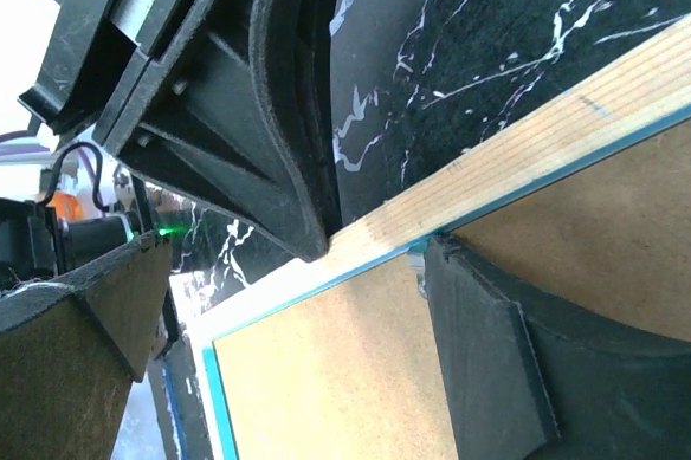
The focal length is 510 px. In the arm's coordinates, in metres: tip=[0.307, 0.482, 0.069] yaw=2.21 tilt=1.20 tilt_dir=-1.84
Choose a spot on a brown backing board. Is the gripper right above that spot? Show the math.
Brown backing board: pixel (669, 235)
Going straight down, the gripper lands at: (377, 232)
Gap right in the picture ≈ 0.081 m
Gap up in the picture ≈ 0.008 m
Picture right, in the arm's axes = (cos(yaw), sin(yaw)) = (cos(2.21), sin(2.21)) = (-0.597, 0.803)
Picture up, in the arm's axes = (-sin(yaw), cos(yaw)) = (-0.803, -0.597)
Move = gap right × picture right + gap up × picture up = 0.081 × (-0.597, 0.803) + 0.008 × (-0.803, -0.597) = (-0.055, 0.060) m
Target = tip + move = (0.307, 0.482) + (-0.055, 0.060) = (0.252, 0.542) m
Length of the move = √((-0.055)² + 0.060²) = 0.081 m
Lined up (within 0.02 m)? 0.081 ≥ 0.02, so no
